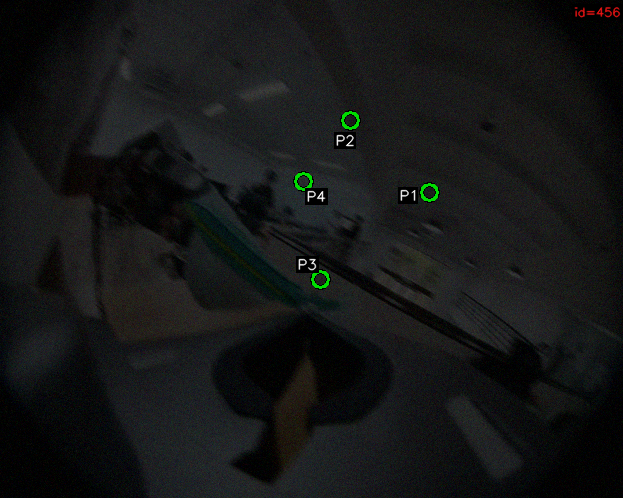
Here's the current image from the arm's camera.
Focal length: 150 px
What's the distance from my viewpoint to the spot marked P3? 0.73 m
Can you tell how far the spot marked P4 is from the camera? 6.17 m
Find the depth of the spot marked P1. 4.08 m
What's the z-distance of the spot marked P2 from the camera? 1.11 m
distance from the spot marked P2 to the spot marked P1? 4.81 m
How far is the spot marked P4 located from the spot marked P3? 6.18 m
